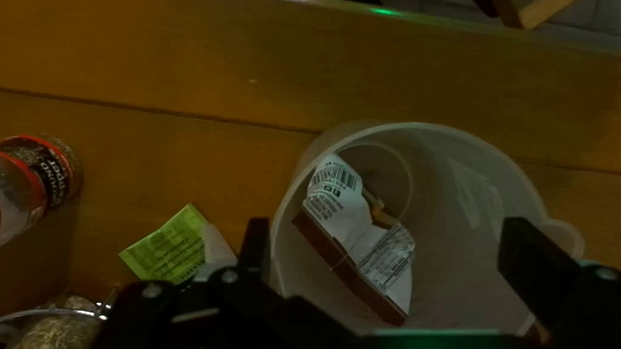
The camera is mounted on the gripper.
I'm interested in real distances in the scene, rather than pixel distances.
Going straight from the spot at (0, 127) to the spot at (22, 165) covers 7 centimeters.
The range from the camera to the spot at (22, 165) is 24 centimeters.
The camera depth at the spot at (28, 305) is 32 centimeters.
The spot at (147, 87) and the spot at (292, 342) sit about 25 centimeters from each other.
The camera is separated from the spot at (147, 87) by 29 centimeters.
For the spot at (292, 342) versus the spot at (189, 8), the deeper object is the spot at (189, 8).
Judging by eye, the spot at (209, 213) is 31 centimeters from the camera.
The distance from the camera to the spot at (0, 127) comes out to 29 centimeters.
